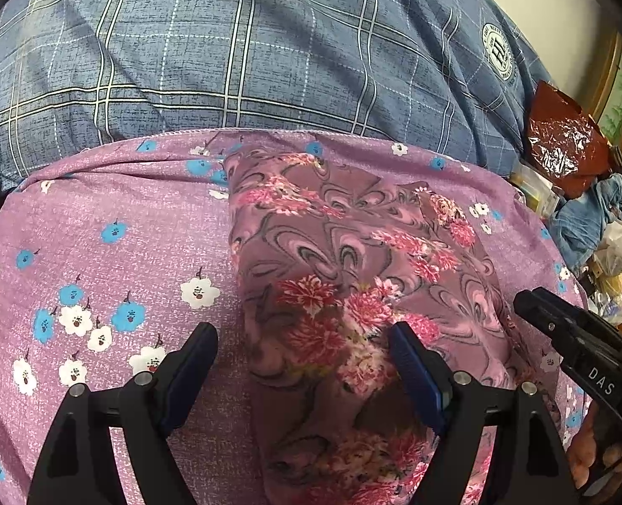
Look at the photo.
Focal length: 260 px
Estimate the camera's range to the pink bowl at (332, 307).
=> No pink bowl in view
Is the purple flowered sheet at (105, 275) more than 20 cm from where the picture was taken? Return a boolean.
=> False
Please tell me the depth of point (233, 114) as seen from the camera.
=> 23.1 cm
